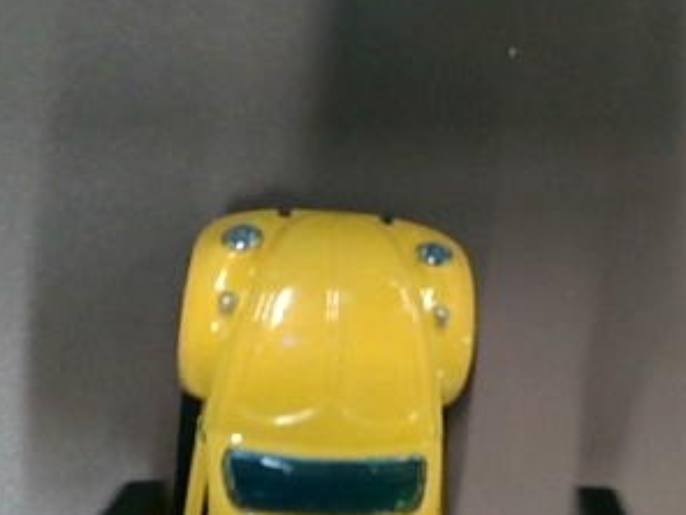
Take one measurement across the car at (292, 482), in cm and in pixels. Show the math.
True size: about 3.8 cm
Opposite edges: (186, 475), (440, 492)
Size in the image = sqrt((440 - 186)^2 + (492 - 475)^2) = 255 px
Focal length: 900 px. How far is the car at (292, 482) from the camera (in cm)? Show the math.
Depth = focal length * true size / size in the image = 900 * 3.8 / 255 = 13.4 cm
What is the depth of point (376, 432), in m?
0.133
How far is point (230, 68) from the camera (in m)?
0.157
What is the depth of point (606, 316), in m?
0.172
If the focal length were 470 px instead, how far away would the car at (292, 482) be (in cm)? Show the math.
Depth = focal length * true size / size in the image = 470 * 3.8 / 255 = 7.0 cm
